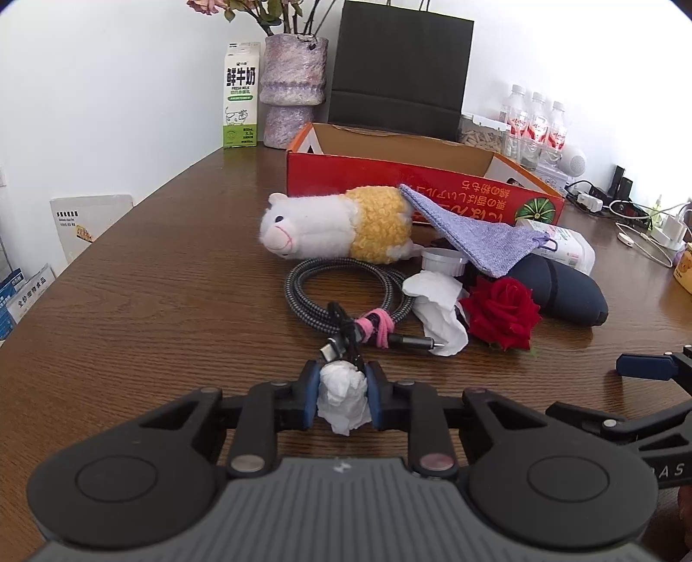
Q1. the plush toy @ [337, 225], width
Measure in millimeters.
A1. roughly 47 mm

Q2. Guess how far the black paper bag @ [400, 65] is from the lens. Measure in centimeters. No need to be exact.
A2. roughly 49 cm

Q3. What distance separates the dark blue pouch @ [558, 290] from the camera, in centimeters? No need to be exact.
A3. roughly 23 cm

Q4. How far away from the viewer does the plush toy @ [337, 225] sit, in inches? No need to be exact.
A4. roughly 9 in

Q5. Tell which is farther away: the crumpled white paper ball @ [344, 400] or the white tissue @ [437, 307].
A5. the white tissue

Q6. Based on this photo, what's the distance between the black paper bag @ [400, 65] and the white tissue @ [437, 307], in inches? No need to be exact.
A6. roughly 21 in

